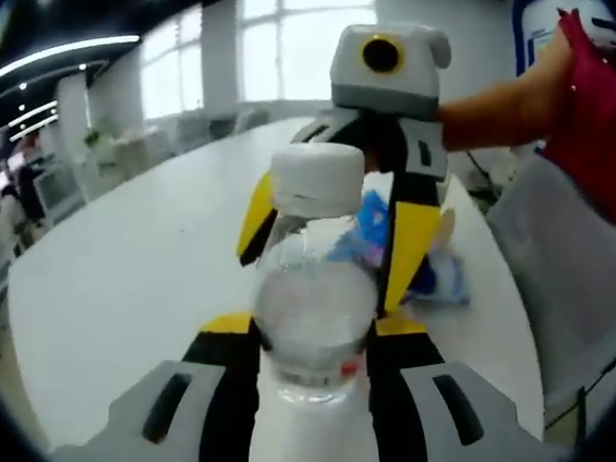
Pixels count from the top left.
[request] Depth to point <257, 64>, please. Roughly is fine. Don't use digits.
[reply] two hundred twenty-six centimetres
[request] Depth to point <208, 137>, please. Roughly is fine. Don't use digits.
[reply] two hundred thirty-six centimetres
[request] Depth to point <226, 252>, please. Roughly is fine. Don't use digits.
[reply] thirty-six centimetres
